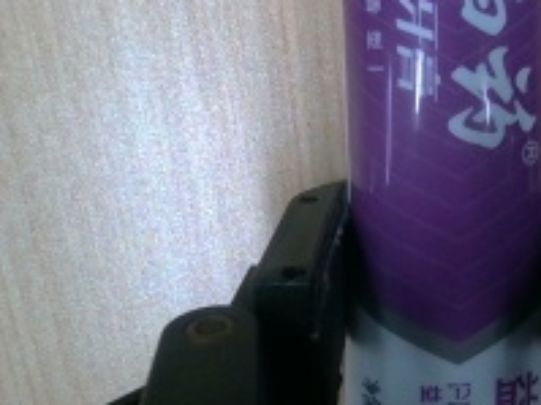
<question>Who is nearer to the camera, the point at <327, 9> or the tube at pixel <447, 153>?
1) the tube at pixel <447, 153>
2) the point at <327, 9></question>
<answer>1</answer>
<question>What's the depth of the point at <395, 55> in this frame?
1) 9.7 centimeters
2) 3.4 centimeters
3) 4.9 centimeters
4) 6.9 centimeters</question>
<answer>4</answer>
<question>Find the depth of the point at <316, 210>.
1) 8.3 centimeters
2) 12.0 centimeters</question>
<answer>1</answer>
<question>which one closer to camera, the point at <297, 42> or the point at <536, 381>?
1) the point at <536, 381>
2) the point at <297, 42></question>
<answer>1</answer>
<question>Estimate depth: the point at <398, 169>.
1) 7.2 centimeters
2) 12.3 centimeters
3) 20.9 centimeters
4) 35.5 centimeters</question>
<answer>1</answer>
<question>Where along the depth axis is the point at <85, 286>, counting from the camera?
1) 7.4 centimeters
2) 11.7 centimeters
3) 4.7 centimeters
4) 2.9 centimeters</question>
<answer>2</answer>
